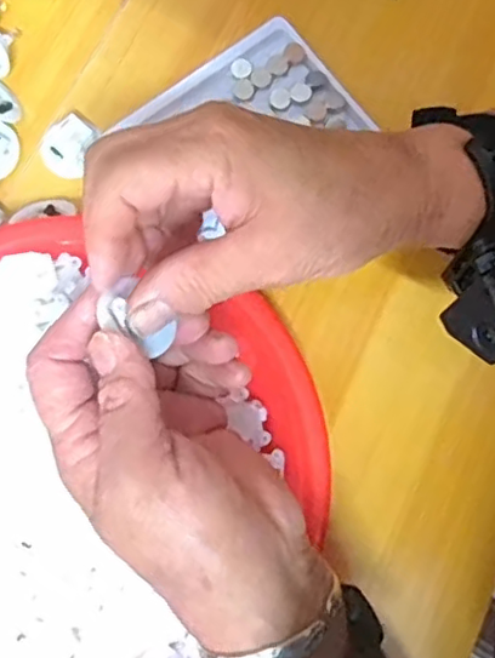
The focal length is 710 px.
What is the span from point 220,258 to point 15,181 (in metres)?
0.166

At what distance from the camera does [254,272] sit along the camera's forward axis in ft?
0.834

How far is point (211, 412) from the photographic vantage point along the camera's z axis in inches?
12.05

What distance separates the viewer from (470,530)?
0.345 meters

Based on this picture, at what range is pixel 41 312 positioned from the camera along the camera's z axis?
337 millimetres

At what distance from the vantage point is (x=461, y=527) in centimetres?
34.5

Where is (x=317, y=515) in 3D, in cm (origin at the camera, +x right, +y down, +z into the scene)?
(3.1, 8.0, 32.3)

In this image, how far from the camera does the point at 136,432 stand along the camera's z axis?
244mm

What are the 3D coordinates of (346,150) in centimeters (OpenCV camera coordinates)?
(3.6, -6.6, 25.3)

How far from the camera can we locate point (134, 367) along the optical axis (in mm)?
257

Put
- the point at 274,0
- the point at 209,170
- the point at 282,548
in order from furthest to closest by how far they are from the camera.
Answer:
1. the point at 274,0
2. the point at 282,548
3. the point at 209,170

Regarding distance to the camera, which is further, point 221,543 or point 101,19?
point 101,19

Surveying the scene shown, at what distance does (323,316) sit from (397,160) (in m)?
0.113

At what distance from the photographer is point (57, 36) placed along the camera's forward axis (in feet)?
1.222

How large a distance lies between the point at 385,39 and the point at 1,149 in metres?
0.218

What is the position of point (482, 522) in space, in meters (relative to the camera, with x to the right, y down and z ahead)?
(0.110, 0.089, 0.345)

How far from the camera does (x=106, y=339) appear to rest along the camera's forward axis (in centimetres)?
25.9

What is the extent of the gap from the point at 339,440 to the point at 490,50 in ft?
0.773

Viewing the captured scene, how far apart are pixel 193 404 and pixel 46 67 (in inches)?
8.10

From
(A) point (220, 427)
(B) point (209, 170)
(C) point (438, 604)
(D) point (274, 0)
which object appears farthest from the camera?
(D) point (274, 0)

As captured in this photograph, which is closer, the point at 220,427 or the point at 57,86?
the point at 220,427

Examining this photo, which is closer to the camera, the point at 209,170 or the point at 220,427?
the point at 209,170

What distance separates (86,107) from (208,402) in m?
0.178
